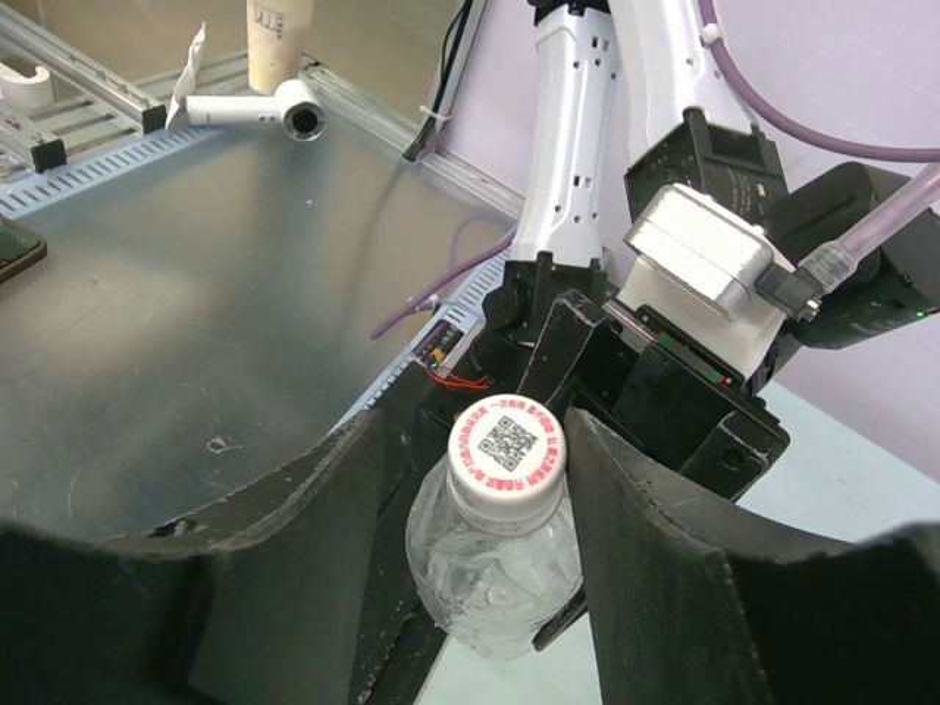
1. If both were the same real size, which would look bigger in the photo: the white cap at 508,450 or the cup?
The white cap.
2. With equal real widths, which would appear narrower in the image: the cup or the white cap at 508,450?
The cup.
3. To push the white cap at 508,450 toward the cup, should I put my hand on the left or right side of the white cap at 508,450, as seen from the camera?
Right.
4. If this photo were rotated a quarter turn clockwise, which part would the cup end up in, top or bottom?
Top.
